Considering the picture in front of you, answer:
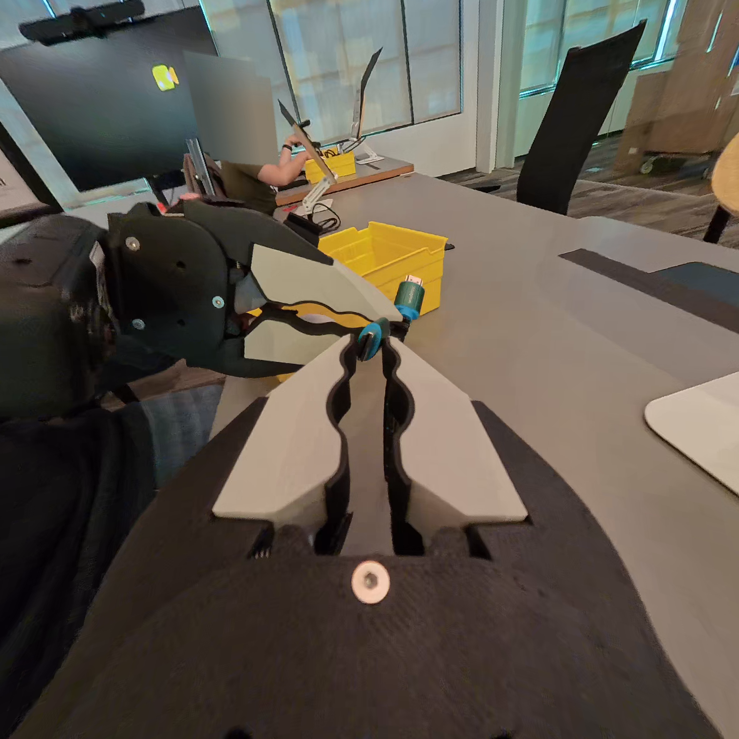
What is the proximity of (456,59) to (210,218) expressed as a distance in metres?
5.706

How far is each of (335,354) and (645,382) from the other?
0.333 metres

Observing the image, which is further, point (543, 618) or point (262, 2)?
point (262, 2)

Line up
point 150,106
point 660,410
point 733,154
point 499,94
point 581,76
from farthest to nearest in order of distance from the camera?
1. point 499,94
2. point 150,106
3. point 581,76
4. point 660,410
5. point 733,154

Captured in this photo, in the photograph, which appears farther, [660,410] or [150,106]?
[150,106]

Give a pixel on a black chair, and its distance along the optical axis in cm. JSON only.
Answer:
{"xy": [572, 120], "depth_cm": 95.7}

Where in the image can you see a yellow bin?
(383, 259)

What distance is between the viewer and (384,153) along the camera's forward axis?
4379 mm

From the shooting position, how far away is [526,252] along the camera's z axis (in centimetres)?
58.2

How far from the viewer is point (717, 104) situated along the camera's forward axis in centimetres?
235.9

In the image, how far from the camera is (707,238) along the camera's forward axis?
1350mm

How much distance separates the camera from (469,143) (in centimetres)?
457.3

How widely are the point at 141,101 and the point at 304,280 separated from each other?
12.555 ft

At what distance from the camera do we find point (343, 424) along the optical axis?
1.084 feet

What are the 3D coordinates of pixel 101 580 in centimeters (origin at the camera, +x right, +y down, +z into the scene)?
(-20.3, 15.9, 23.5)

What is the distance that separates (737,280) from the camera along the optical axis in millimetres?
394

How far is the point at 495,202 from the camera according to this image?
2.936 ft

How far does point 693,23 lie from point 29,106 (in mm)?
5299

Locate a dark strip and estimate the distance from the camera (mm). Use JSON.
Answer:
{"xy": [639, 280], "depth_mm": 437}

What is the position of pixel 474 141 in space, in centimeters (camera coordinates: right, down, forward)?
(154.8, -336.6, 457.6)
